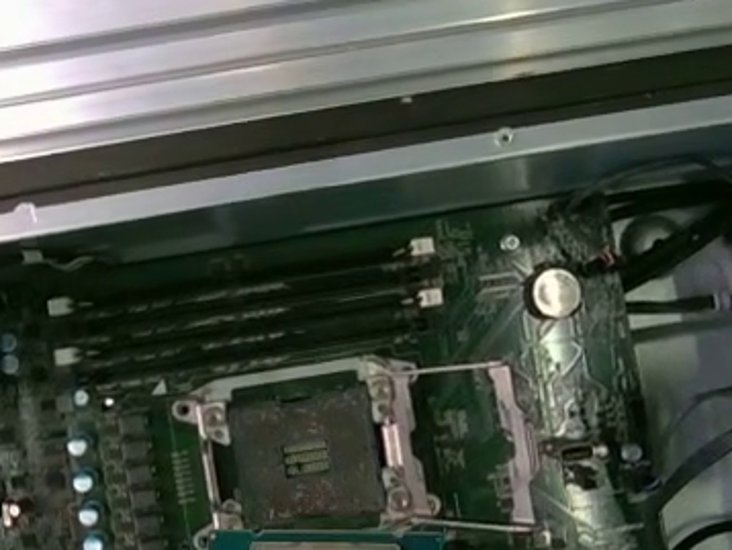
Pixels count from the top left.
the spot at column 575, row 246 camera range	35.4 centimetres
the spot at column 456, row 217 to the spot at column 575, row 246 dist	5.1 centimetres
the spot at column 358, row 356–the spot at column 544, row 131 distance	16.0 centimetres
